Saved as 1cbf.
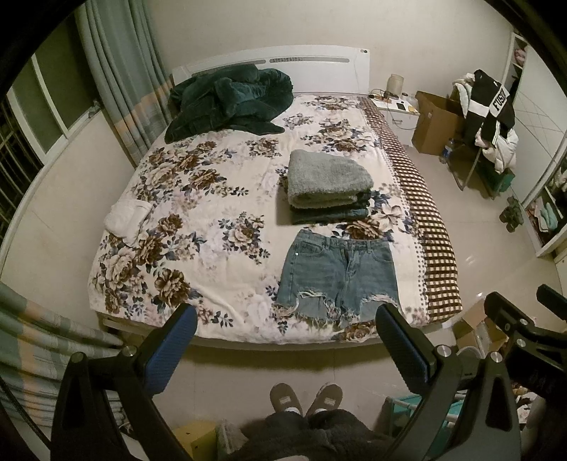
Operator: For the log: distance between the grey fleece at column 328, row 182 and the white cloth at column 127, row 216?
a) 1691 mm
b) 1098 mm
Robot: b) 1098 mm
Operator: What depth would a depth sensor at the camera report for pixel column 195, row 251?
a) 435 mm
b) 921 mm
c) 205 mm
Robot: b) 921 mm
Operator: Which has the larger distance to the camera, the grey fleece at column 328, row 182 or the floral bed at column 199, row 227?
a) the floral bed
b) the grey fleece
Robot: a) the floral bed
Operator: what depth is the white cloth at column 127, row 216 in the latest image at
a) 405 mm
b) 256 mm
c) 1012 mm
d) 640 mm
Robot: c) 1012 mm
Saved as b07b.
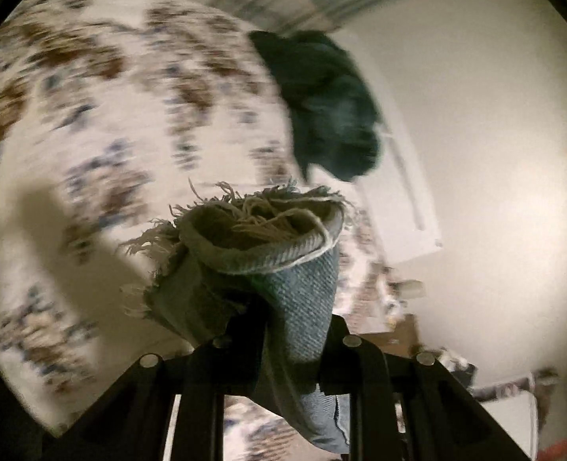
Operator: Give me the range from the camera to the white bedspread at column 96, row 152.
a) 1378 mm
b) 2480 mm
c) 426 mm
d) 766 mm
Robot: c) 426 mm
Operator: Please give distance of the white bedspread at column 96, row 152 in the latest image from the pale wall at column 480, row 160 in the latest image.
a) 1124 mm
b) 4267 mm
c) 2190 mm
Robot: c) 2190 mm
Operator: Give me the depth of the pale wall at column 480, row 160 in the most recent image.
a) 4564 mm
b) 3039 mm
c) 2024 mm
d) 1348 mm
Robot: d) 1348 mm
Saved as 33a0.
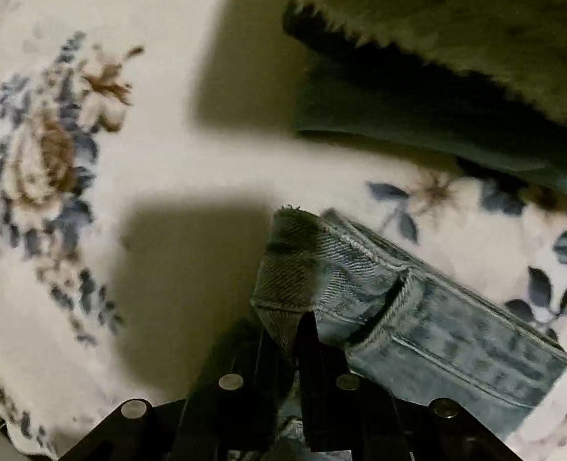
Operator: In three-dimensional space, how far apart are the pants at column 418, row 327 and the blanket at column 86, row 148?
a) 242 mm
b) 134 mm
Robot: a) 242 mm
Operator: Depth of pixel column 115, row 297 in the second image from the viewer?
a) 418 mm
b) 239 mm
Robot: a) 418 mm
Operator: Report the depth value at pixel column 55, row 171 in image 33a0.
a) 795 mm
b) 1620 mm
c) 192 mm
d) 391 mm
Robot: c) 192 mm
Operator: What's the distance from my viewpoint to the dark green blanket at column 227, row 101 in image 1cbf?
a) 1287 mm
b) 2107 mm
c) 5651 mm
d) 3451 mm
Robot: a) 1287 mm
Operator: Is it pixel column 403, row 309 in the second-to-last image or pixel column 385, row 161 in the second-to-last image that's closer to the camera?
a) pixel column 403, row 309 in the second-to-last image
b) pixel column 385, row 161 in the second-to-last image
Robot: b) pixel column 385, row 161 in the second-to-last image
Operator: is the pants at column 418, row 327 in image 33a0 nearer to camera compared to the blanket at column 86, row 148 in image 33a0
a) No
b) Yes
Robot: b) Yes
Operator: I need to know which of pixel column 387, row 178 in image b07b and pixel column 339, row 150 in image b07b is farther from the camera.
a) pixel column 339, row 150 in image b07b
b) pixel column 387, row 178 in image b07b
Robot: b) pixel column 387, row 178 in image b07b
